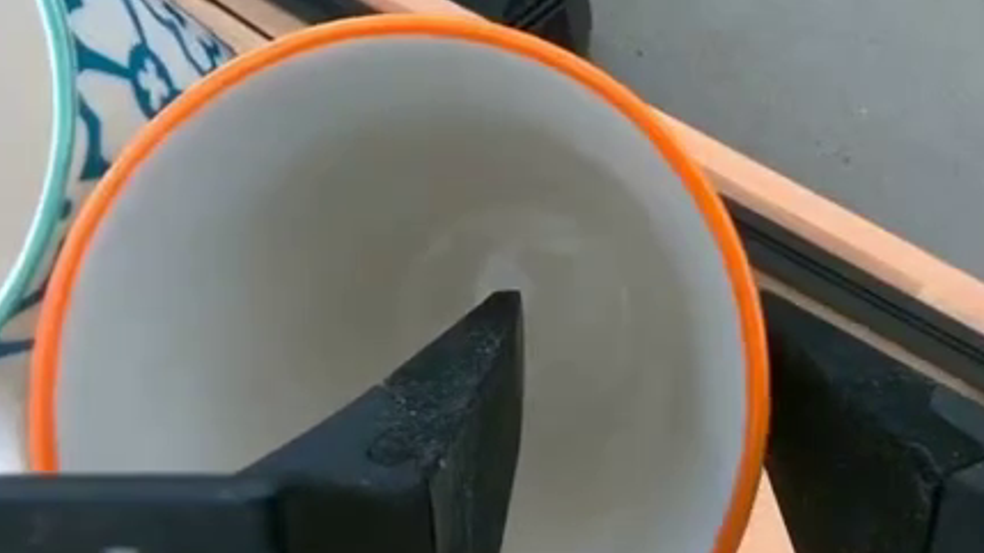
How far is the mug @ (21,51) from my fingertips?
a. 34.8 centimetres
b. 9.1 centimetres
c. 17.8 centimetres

b

